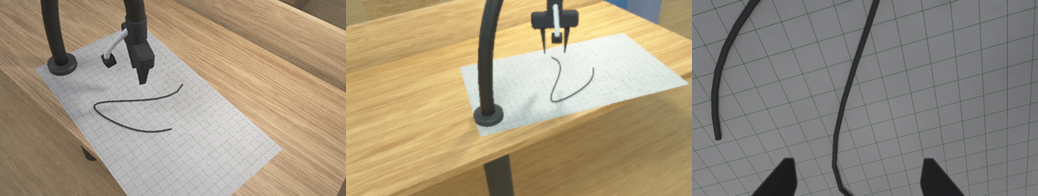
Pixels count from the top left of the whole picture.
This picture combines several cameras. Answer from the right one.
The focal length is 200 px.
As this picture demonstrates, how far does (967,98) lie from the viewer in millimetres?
192

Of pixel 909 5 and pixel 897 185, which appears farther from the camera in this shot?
pixel 897 185

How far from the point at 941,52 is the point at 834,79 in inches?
3.81

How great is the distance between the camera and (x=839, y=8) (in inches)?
6.23

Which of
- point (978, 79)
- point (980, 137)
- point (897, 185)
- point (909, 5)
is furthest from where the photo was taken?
point (897, 185)

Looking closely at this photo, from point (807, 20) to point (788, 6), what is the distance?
0.056ft

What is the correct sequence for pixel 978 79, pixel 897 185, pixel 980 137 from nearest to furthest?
pixel 978 79, pixel 980 137, pixel 897 185

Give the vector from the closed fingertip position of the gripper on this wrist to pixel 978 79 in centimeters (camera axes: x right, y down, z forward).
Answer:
(10.9, -5.2, 9.0)

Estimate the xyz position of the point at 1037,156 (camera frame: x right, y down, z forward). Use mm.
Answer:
(193, 65, 222)

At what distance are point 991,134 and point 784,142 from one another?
0.21 meters

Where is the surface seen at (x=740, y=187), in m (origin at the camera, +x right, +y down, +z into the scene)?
(-0.140, 0.101, 0.224)

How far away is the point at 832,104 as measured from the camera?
189mm

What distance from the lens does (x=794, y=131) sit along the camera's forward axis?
0.20 meters

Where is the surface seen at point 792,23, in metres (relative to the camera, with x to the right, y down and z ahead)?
(-0.059, -0.061, 0.161)

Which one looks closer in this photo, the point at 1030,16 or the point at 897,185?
the point at 1030,16

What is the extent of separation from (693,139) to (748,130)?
2.23 inches

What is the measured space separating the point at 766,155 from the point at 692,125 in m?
0.07

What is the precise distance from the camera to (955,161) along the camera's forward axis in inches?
8.69

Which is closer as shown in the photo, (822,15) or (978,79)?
(822,15)

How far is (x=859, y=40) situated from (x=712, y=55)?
0.12 m

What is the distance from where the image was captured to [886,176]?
8.86 inches

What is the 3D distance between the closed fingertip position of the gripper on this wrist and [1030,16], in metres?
0.19

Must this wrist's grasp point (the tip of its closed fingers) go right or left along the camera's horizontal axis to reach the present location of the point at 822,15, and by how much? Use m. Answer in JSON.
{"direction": "left", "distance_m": 0.032}

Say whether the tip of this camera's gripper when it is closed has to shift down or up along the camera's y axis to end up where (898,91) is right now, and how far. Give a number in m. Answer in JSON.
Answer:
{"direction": "up", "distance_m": 0.041}

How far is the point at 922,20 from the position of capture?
16.4cm

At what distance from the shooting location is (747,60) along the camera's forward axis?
171mm

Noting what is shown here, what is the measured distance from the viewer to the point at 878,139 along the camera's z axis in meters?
0.21
